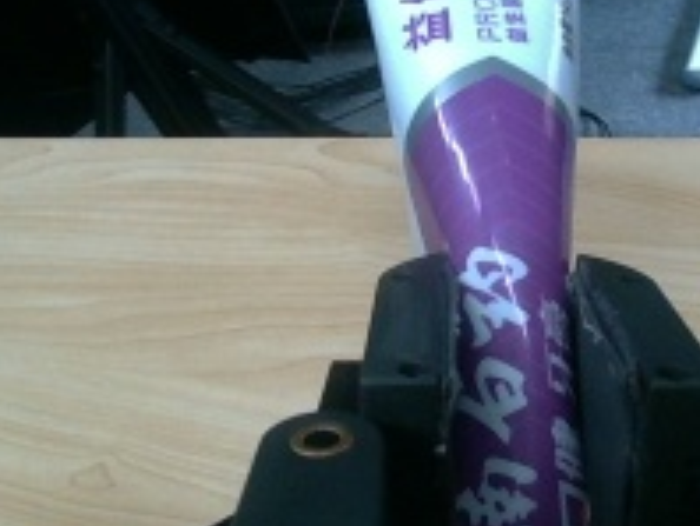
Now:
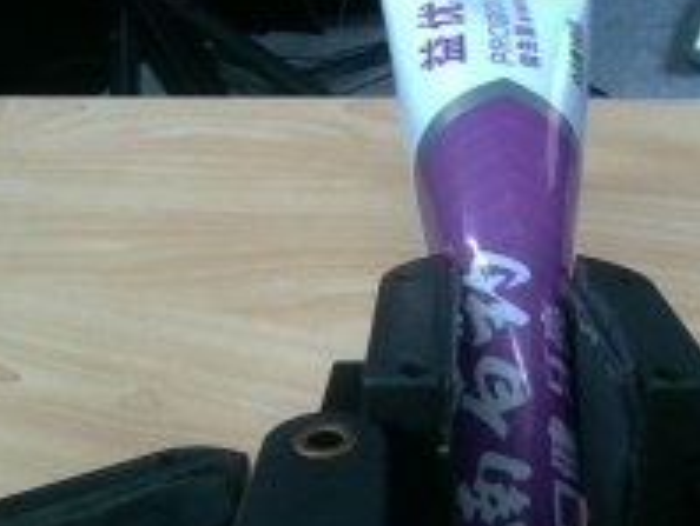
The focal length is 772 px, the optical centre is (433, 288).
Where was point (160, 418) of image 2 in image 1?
[113, 499]
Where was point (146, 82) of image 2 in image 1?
[133, 115]
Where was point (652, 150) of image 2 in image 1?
[646, 195]
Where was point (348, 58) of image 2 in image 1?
[338, 83]
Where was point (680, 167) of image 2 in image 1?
[677, 214]
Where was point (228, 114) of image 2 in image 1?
[196, 156]
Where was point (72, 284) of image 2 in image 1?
[26, 344]
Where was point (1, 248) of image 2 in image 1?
out of view
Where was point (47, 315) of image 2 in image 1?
out of view
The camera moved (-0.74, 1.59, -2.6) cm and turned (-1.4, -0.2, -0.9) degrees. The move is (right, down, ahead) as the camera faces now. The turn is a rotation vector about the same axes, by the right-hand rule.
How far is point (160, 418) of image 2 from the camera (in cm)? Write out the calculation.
In image 1: (113, 499)
Lens distortion: small
Without the rotation = (113, 499) rotated by (1.4, 0.2, 0.9) degrees = (115, 474)
Parallax in y = 474 - 418 = 56 px
Pixels from centre = 474 - 288 = 186 px
Depth = (focal length * move down - pixels from centre * move ahead) / parallax = (772 * 1.59 - 186 * (-2.6)) / 56 = (1227.48 - (-483.6)) / 56 = 1711.08 / 56 = 30.6 cm
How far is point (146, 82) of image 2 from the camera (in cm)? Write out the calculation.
In image 1: (133, 115)
Lens distortion: small
Without the rotation = (133, 115) rotated by (1.4, 0.2, 0.9) degrees = (137, 91)
Parallax in x = 137 - 146 = -9 px, too small to triangulate
Depth: about 149.6 cm
